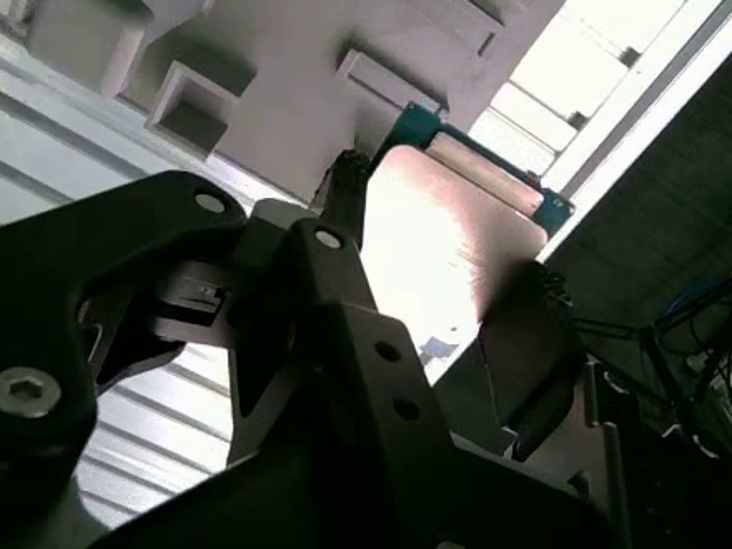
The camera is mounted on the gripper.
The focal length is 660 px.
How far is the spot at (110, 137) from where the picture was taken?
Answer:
approx. 368 millimeters
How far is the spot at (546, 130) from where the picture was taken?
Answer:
approx. 352 millimeters
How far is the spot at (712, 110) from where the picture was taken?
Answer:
approx. 1152 millimeters
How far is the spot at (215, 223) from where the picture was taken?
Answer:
approx. 102 millimeters
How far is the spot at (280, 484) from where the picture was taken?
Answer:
approx. 72 millimeters
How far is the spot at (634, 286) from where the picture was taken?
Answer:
approx. 1345 millimeters
